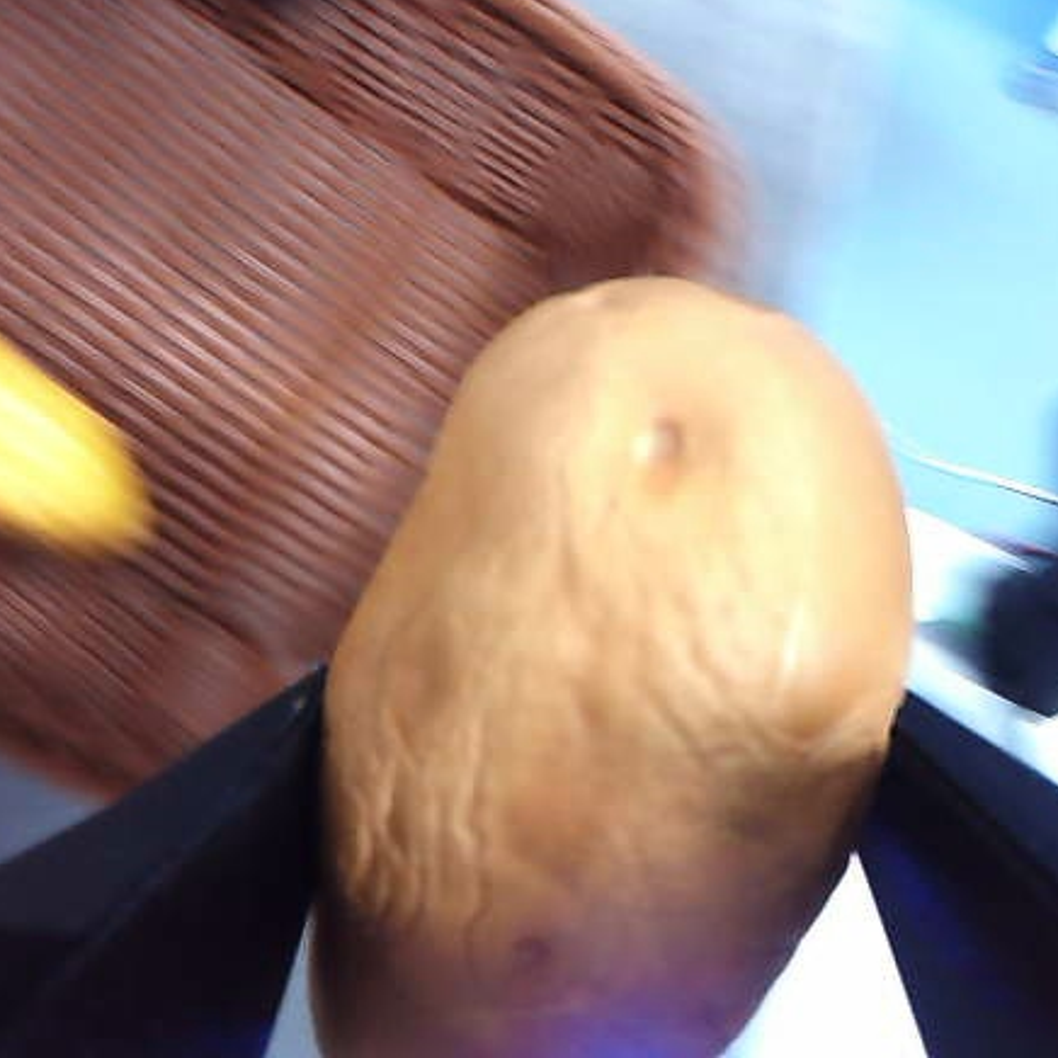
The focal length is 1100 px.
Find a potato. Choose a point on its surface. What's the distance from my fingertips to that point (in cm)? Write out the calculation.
Where the fingertips would meet: at (587, 699), depth ~ 13.3 cm
Potato: at (619, 668), depth ~ 9.4 cm
Forward = object depth - fingertip depth = 9.4 - 13.3 = -3.9 cm
Right of the fingertips ~ 0.3 cm
Down from the fingertips ~ -1.0 cm
Distance = sqrt(forward**2 + right**2 + down**2) = sqrt((-3.9)**2 + 0.3**2 + (-1.0)**2) = 4.0 cm
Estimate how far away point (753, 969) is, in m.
0.103
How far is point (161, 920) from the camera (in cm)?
9.1
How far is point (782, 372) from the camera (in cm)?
10.3
